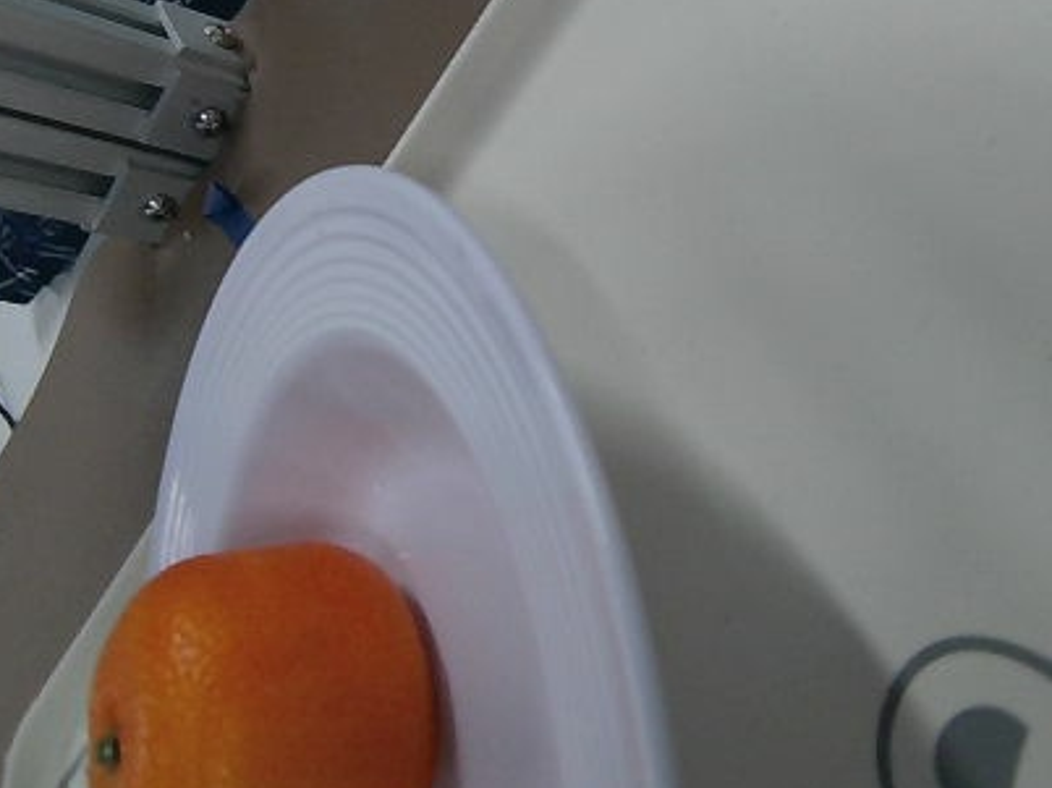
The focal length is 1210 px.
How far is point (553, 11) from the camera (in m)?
0.263
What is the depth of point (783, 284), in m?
0.211
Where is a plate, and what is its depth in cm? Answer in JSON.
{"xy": [372, 407], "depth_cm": 22.7}
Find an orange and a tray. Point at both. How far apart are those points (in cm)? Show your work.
Orange: at (263, 729), depth ≈ 19.4 cm
Tray: at (896, 153), depth ≈ 19.9 cm
Offset in the image plane ≈ 13.9 cm
Depth offset = 19.9 − 19.4 = 0.5 cm
Distance = √(offset in the image plane² + depth offset²) = √(13.9² + 0.5²) = 13.9 cm
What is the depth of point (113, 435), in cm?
38.2
